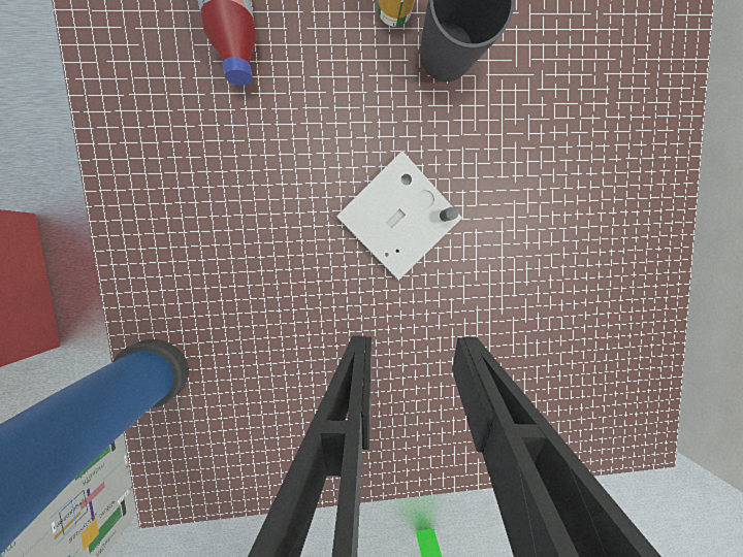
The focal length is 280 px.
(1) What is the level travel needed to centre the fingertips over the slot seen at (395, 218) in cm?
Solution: approx. 7.9 cm
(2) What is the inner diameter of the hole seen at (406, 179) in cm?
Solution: approx. 1.5 cm
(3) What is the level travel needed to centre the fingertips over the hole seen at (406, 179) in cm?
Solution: approx. 13.0 cm
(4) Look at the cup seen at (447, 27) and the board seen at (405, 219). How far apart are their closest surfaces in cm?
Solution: approx. 10.4 cm
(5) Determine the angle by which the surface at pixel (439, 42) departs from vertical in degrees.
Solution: approx. 6 deg
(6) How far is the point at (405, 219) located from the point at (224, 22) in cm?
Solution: approx. 29.0 cm
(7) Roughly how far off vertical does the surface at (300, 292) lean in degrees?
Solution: approx. 90 deg
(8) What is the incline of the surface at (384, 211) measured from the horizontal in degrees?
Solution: approx. 1 deg
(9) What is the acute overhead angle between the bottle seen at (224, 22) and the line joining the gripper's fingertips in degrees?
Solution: approx. 82 deg
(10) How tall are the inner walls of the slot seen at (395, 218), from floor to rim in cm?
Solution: approx. 0.6 cm
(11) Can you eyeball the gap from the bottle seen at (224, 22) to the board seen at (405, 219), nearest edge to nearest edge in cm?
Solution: approx. 18.1 cm
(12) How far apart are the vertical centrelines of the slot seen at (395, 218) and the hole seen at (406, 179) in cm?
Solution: approx. 5.2 cm
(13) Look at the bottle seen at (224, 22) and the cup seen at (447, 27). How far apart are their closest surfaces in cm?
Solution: approx. 19.5 cm
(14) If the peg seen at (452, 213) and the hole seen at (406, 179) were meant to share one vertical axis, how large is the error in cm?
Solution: approx. 7.1 cm
